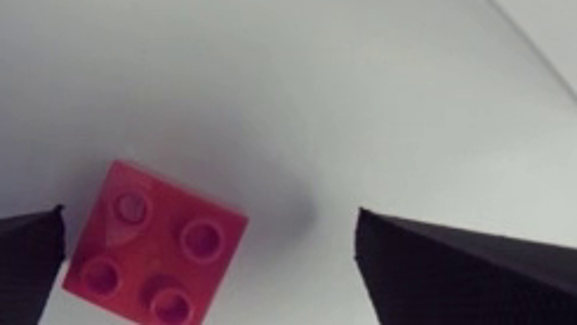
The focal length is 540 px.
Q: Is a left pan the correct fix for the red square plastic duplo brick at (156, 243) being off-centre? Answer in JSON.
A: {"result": "yes"}
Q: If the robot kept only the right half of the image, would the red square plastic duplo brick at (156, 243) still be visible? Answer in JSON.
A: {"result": "no"}
